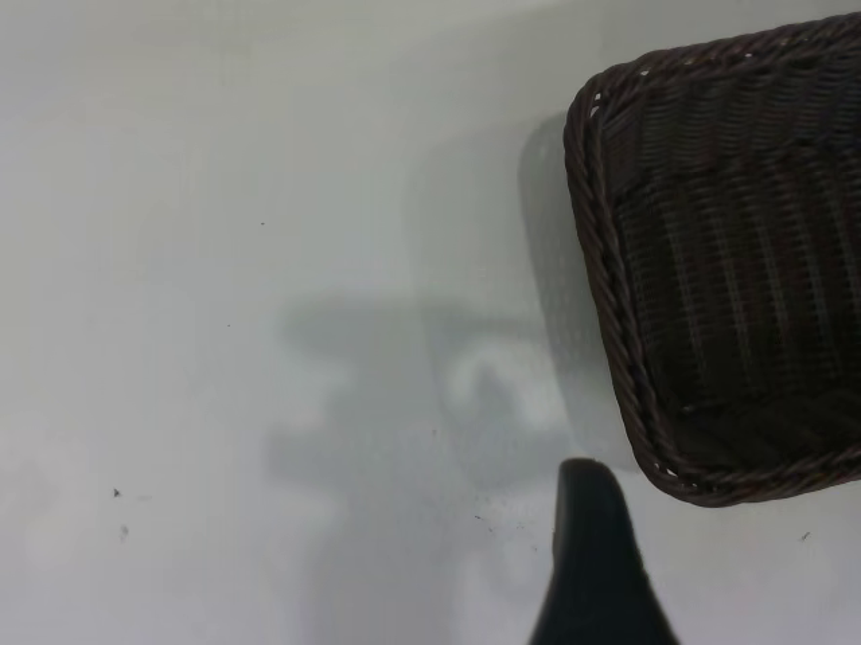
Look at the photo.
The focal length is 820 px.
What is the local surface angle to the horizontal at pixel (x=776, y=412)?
77°
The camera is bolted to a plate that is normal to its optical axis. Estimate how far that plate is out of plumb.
86°
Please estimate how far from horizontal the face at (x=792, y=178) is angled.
3°
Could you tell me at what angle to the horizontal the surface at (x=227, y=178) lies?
0°
